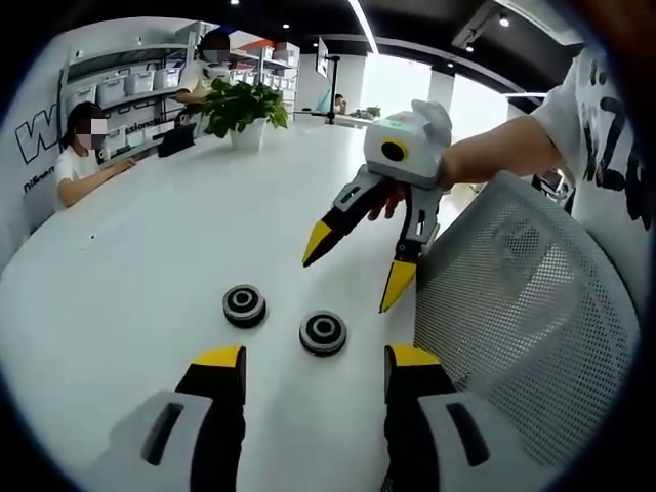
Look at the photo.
1. Is the surface at (380, 263) more remote from the camera than the surface at (373, 147)?
Yep
2. Quick one: depth of the surface at (477, 219)?
232 mm
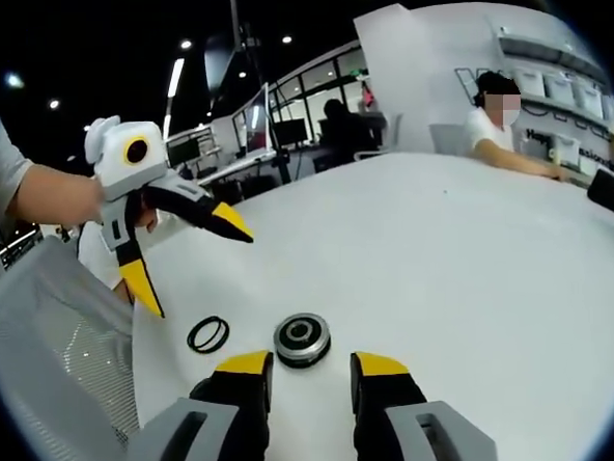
3. Is the surface at (370, 208) more remote from the camera than the surface at (268, 119)?
Nope
4. Quick one: depth of the surface at (128, 180)?
154 mm
